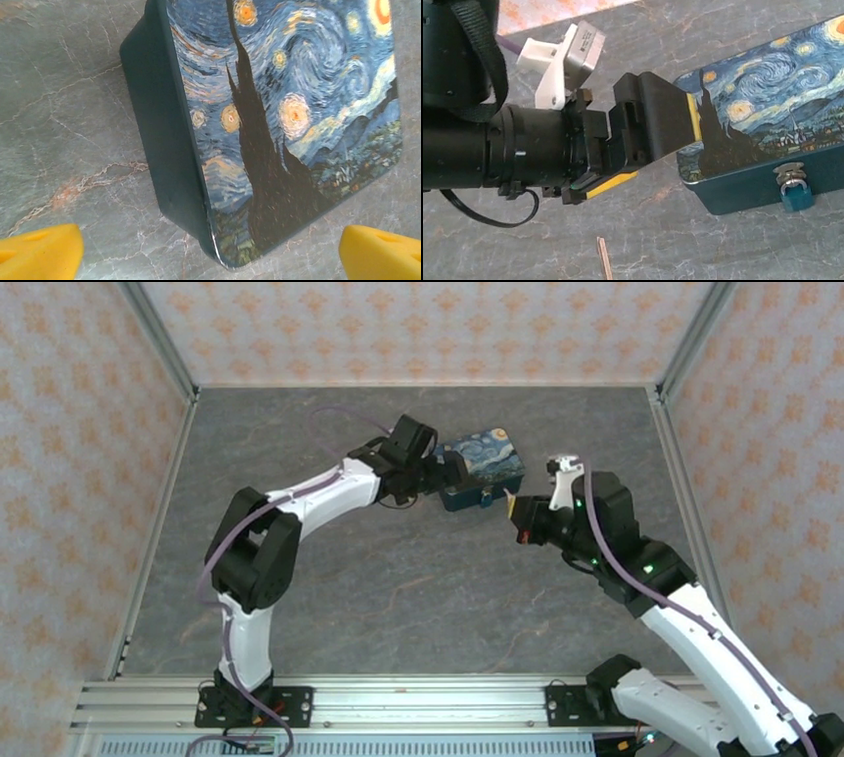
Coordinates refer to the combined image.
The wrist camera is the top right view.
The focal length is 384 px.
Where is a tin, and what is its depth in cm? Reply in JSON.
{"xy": [797, 104], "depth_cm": 30.8}
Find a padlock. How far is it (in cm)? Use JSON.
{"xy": [792, 192], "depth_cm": 32.4}
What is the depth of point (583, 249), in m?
0.442
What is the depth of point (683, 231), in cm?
39.0
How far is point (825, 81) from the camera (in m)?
0.304
